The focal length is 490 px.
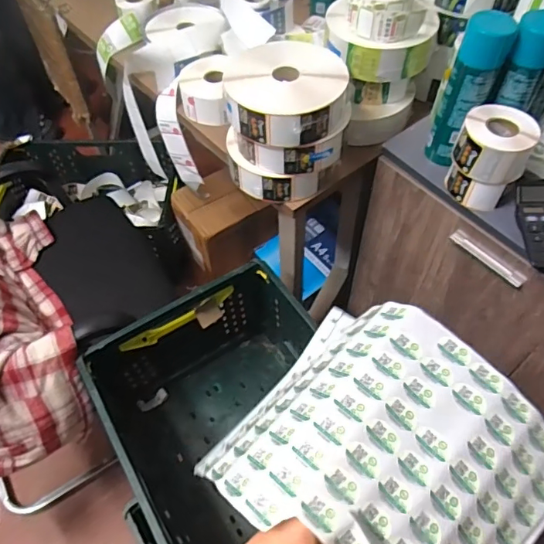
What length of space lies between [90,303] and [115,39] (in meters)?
0.60

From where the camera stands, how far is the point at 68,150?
5.407 ft

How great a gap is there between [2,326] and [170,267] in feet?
2.23

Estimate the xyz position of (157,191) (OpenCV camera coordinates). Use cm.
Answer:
(-38.3, -26.9, 162.9)

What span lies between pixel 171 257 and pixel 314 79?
889mm

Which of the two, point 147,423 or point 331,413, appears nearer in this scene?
point 331,413

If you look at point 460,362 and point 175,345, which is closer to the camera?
point 460,362

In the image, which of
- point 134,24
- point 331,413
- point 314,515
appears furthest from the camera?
point 134,24

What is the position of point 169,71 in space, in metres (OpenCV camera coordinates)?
(-0.208, -0.408, 0.994)

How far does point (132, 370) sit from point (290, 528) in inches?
30.37

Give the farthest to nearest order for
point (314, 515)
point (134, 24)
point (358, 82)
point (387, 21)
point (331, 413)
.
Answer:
point (134, 24)
point (358, 82)
point (387, 21)
point (331, 413)
point (314, 515)

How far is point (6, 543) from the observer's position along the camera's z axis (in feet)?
3.83

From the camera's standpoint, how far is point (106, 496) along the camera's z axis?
49.07 inches

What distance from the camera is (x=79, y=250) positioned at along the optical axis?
1.18m

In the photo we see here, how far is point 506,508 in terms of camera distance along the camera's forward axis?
0.32 meters

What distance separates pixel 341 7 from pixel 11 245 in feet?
2.88

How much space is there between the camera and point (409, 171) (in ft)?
2.77

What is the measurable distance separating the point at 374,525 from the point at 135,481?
55.6 cm

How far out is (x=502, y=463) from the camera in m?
0.32

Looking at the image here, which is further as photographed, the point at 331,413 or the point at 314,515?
the point at 331,413

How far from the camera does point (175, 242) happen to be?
1491mm

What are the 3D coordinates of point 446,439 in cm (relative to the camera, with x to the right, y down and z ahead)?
(11.4, 10.9, 31.9)

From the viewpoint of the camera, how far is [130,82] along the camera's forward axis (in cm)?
105.7
